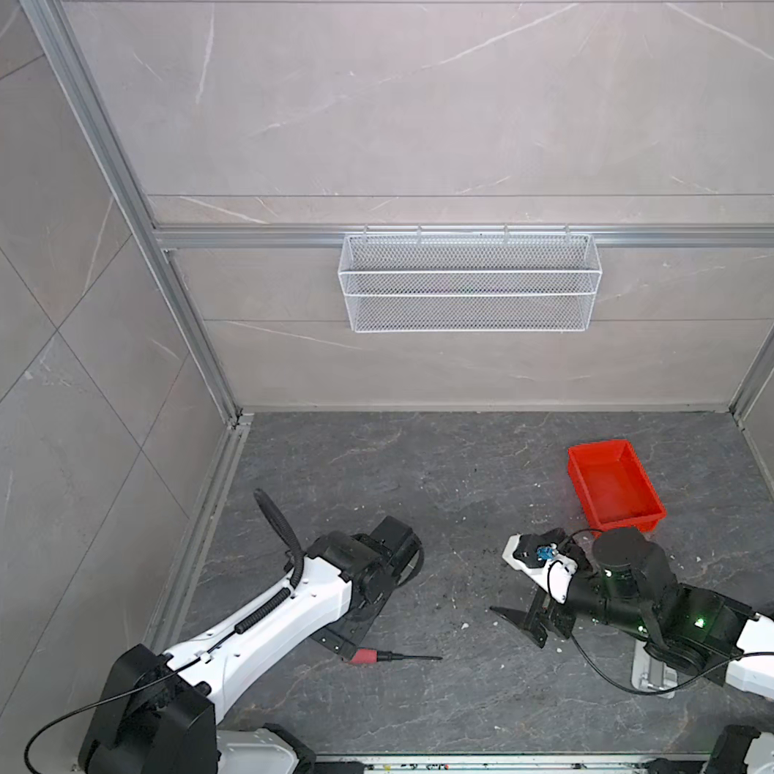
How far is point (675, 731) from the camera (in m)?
0.806
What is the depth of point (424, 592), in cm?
94.5
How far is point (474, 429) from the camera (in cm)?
120.0
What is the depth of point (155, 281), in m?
0.975
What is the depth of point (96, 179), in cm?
83.5
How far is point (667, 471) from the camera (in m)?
1.130
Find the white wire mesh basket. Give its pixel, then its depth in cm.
(534, 284), 91.3 cm
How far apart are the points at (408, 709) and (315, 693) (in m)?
0.150
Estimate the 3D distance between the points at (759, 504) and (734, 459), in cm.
12.0
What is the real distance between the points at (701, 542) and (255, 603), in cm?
83.0
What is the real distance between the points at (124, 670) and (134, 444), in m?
0.605
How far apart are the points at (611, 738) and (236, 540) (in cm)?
73.9
